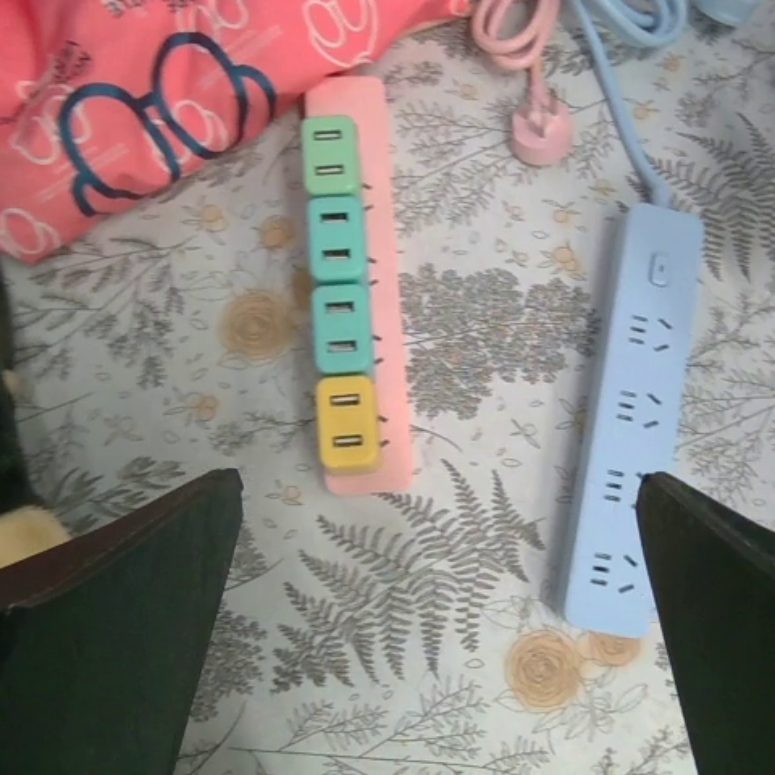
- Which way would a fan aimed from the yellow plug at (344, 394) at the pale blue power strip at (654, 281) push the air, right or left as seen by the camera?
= right
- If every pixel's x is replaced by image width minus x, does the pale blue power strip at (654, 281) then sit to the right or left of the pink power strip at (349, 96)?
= left
